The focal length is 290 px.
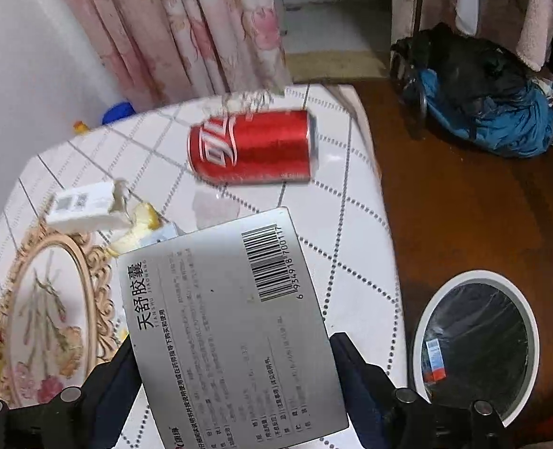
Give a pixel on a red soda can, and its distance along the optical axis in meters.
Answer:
(253, 146), 0.228 meters

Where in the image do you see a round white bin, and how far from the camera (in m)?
(476, 349), 0.423 m

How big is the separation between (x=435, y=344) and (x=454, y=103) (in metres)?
0.657

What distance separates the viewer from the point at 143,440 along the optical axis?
161mm

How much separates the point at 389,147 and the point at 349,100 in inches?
23.03

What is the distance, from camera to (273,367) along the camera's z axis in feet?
0.280

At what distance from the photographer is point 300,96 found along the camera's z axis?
0.338 m

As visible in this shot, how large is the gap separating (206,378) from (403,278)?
64.9cm

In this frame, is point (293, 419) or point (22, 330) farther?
point (22, 330)

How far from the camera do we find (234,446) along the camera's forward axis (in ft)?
0.247

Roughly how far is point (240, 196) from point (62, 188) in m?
0.264

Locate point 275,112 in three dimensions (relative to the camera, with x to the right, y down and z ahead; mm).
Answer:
(1, -94, 232)

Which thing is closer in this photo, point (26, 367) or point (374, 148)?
point (26, 367)

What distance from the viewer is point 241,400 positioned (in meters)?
0.081

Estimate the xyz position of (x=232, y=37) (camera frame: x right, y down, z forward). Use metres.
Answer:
(-0.111, -0.581, 0.760)

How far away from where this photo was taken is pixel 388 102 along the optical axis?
0.969 m

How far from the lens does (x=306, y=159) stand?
0.748 feet

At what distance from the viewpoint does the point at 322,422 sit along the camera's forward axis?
8.1 centimetres

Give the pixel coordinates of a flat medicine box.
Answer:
[231, 330]

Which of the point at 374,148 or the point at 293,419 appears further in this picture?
the point at 374,148
